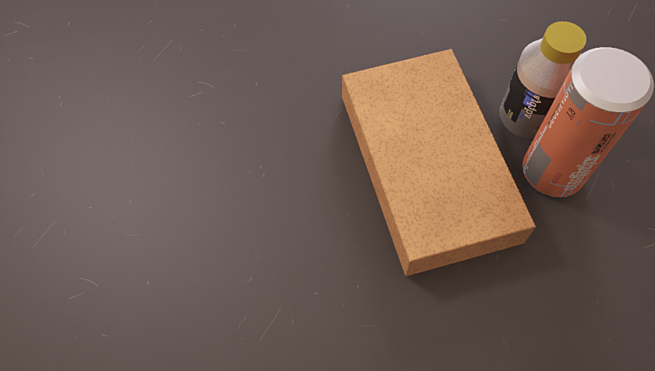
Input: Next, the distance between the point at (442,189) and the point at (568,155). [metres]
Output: 0.10
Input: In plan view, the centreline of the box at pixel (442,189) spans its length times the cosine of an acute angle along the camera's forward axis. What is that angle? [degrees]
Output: 13
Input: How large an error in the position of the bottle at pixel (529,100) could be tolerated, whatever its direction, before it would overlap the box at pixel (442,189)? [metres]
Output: 0.03
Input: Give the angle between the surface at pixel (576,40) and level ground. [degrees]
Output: 0
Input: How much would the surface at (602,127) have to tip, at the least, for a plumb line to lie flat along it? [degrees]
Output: 0
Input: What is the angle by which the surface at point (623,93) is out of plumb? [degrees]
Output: 90
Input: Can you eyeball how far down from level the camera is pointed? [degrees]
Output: 63
